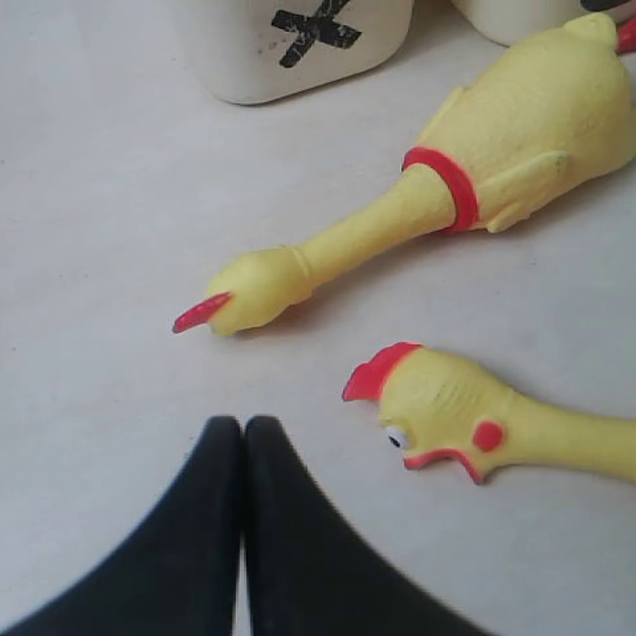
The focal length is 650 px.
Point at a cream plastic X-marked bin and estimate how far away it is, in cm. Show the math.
Position in the image: (256, 52)
Opposite edges: (186, 52), (394, 52)
Apparent span = 394 - 186 = 208 px
True span ≈ 14.2 cm
Depth = focal length × true span / apparent span = 650 × 14.2 / 208 = 44.4 cm
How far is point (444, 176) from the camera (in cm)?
33.8
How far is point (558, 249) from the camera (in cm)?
36.7
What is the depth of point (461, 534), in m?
0.30
